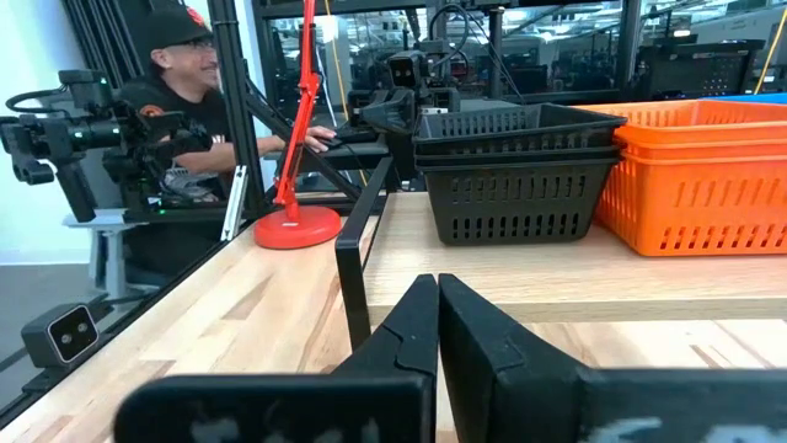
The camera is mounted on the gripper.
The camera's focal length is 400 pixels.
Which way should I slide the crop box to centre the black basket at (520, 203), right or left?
Right.
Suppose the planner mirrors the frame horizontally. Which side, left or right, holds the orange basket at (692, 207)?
Left.
